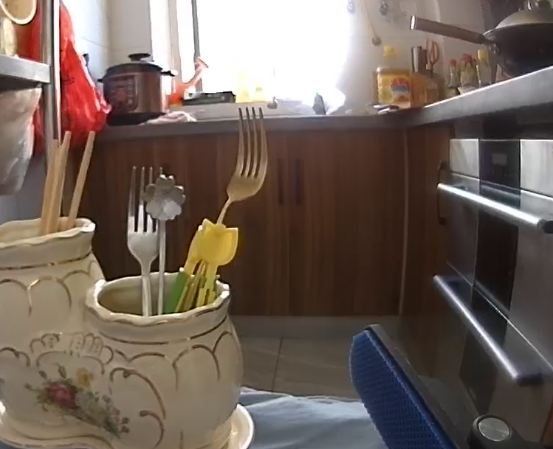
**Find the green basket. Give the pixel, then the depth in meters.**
No green basket in view, so I can't say.

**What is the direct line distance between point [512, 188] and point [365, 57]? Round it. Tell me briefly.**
From point [512, 188] to point [365, 57] it is 1.44 m.

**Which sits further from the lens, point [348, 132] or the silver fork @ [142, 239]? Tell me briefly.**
Given the silver fork @ [142, 239] and point [348, 132], the farther one from the lens is point [348, 132].

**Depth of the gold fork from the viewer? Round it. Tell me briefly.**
The gold fork has a depth from the camera of 0.29 m.

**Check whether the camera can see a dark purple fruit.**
Nope.

